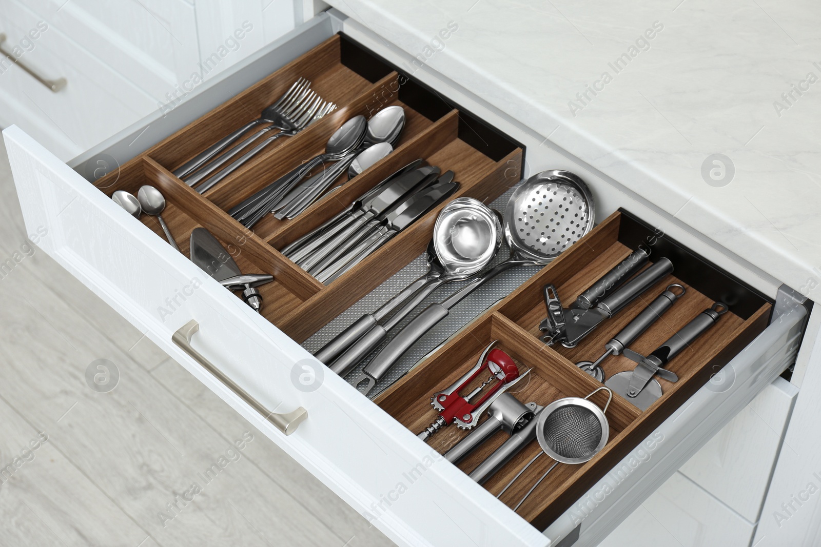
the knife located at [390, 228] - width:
0.02 m
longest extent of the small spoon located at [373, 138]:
0.18 m
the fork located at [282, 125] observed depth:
1.55 m
